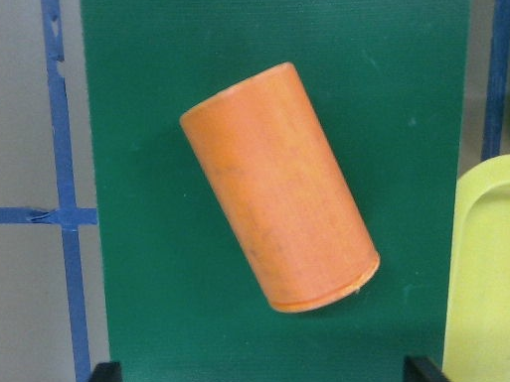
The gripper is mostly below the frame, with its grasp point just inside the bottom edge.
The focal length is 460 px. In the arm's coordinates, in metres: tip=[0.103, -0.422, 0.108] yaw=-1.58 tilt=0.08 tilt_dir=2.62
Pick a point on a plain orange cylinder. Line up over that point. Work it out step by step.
Plain orange cylinder: pixel (255, 136)
Where the gripper would land: (257, 321)
Error right in the picture ~ -0.001 m
Error up in the picture ~ 0.081 m
Picture right, in the arm's axes = (cos(yaw), sin(yaw)) = (cos(-1.58), sin(-1.58)) = (-0.009, -1.000)
Picture up, in the arm's axes = (-sin(yaw), cos(yaw)) = (1.000, -0.009)
Move = error right * picture right + error up * picture up = -0.001 * (-0.009, -1.000) + 0.081 * (1.000, -0.009) = (0.081, 0.000) m
Goal = tip + move = (0.103, -0.422) + (0.081, 0.000) = (0.184, -0.422) m
Distance to move = sqrt(0.081**2 + 0.000**2) = 0.081 m
Already lined up (within 0.02 m)? 0.081 >= 0.02, so no
